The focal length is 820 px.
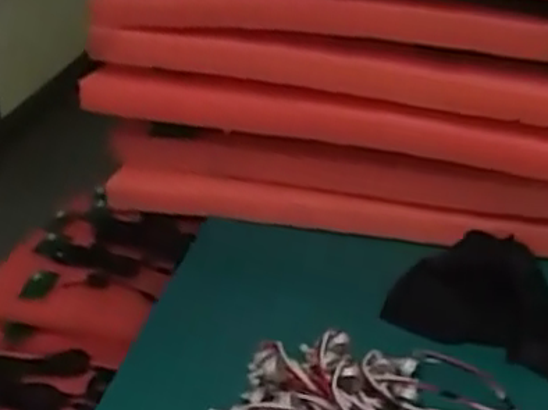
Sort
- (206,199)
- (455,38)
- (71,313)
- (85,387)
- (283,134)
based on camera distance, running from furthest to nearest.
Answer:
1. (71,313)
2. (85,387)
3. (206,199)
4. (283,134)
5. (455,38)

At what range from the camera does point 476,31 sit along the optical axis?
551mm

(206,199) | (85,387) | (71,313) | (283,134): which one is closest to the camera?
(283,134)

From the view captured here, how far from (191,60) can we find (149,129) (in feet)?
0.266

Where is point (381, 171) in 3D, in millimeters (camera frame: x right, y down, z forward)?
(84, -26, 635)

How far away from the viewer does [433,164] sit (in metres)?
0.610

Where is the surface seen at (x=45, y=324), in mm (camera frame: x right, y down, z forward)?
(-341, 179, 1266)

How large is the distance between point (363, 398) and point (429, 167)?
22.1 centimetres

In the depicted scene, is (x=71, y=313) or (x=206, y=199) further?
(x=71, y=313)

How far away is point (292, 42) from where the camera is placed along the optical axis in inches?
24.46

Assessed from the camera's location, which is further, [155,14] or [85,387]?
[85,387]

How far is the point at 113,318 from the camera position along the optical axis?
1.244m

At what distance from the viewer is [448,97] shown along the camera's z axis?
1.915ft

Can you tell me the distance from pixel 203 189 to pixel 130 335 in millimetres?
593

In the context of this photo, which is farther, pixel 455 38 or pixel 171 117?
pixel 171 117

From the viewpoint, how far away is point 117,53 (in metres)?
0.683

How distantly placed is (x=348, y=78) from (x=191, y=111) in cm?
13.5

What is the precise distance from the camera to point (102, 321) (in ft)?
4.090

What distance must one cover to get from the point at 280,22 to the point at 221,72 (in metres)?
0.062

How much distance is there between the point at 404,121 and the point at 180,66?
190mm

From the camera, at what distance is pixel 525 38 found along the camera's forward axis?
1.792 ft

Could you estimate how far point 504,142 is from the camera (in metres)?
0.580

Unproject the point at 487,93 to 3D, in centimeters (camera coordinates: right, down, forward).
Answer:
(15.1, -7.9, 57.0)
